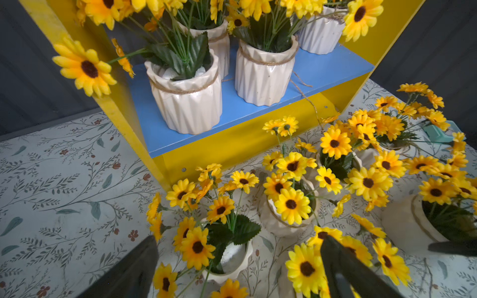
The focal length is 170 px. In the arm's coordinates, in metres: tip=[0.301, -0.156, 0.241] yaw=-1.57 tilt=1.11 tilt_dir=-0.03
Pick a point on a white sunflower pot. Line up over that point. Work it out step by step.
White sunflower pot: at (187, 99)
Where the gripper would land: (231, 266)
Error right in the picture ~ -0.057 m
Error up in the picture ~ 0.140 m
Picture right, in the arm's axes = (cos(yaw), sin(yaw)) = (cos(-1.57), sin(-1.57)) = (0.001, -1.000)
Picture up, in the arm's axes = (-sin(yaw), cos(yaw)) = (1.000, 0.001)
Move = error right * picture right + error up * picture up = -0.057 * (0.001, -1.000) + 0.140 * (1.000, 0.001) = (0.140, 0.057) m
Target = tip + move = (0.301, -0.156) + (0.140, 0.057) = (0.441, -0.099) m
Distance to move = sqrt(0.140**2 + 0.057**2) = 0.151 m
Already lined up (within 0.02 m)? 0.151 >= 0.02, so no
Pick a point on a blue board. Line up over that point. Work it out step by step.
Blue board: at (323, 70)
Where the gripper would land: (231, 266)
Error right in the picture ~ 0.184 m
Error up in the picture ~ 0.317 m
Picture right, in the arm's axes = (cos(yaw), sin(yaw)) = (cos(-1.57), sin(-1.57)) = (0.001, -1.000)
Picture up, in the arm's axes = (-sin(yaw), cos(yaw)) = (1.000, 0.001)
Move = error right * picture right + error up * picture up = 0.184 * (0.001, -1.000) + 0.317 * (1.000, 0.001) = (0.317, -0.184) m
Target = tip + move = (0.301, -0.156) + (0.317, -0.184) = (0.618, -0.340) m
Distance to move = sqrt(0.317**2 + (-0.184)**2) = 0.367 m
Already lined up (within 0.02 m)? 0.367 >= 0.02, so no
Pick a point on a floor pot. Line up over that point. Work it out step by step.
Floor pot: at (410, 230)
Where the gripper would land: (231, 266)
Error right in the picture ~ 0.299 m
Error up in the picture ~ 0.048 m
Picture right, in the arm's axes = (cos(yaw), sin(yaw)) = (cos(-1.57), sin(-1.57)) = (0.001, -1.000)
Picture up, in the arm's axes = (-sin(yaw), cos(yaw)) = (1.000, 0.001)
Move = error right * picture right + error up * picture up = 0.299 * (0.001, -1.000) + 0.048 * (1.000, 0.001) = (0.048, -0.299) m
Target = tip + move = (0.301, -0.156) + (0.048, -0.299) = (0.349, -0.455) m
Distance to move = sqrt(0.048**2 + (-0.299)**2) = 0.303 m
Already lined up (within 0.02 m)? 0.303 >= 0.02, so no
